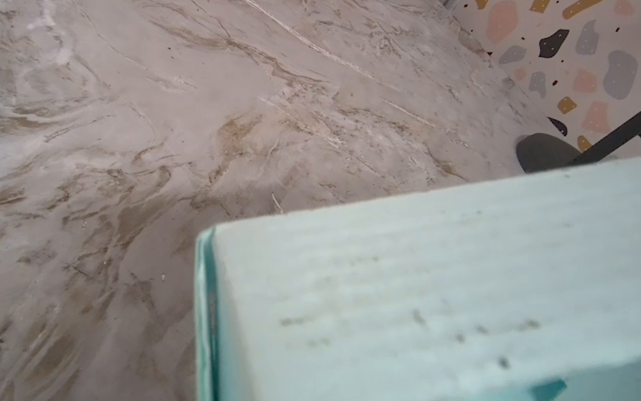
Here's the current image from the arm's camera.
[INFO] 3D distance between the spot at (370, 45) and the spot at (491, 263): 0.505 m
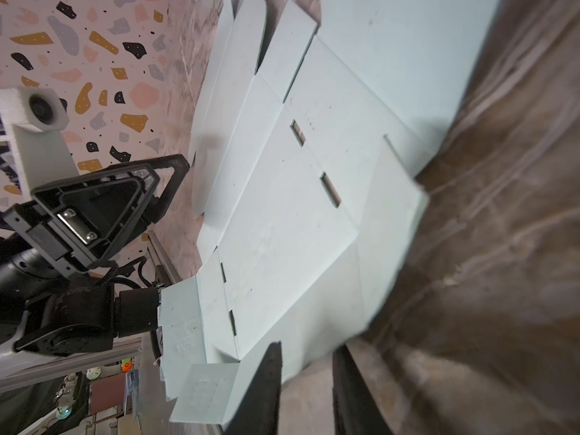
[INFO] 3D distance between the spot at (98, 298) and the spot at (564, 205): 0.446 m
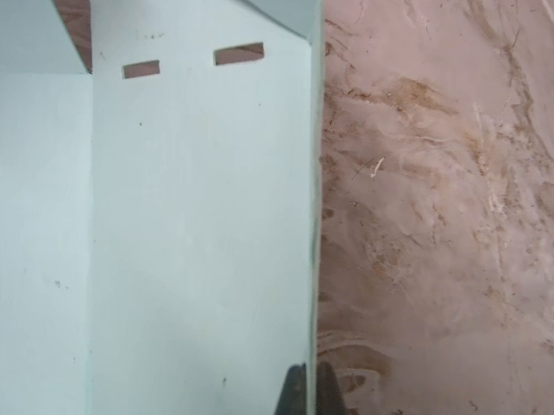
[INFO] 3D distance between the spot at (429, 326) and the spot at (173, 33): 0.219 m
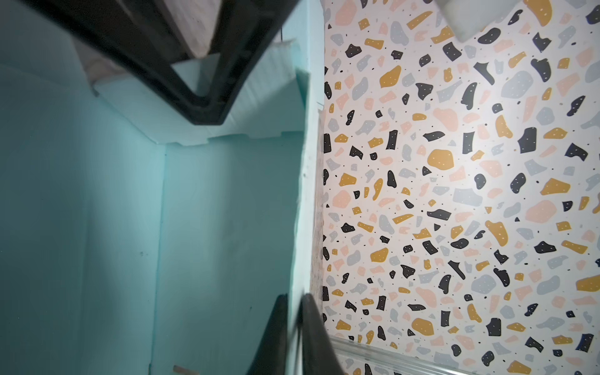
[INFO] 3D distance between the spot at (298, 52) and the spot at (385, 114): 0.590 m
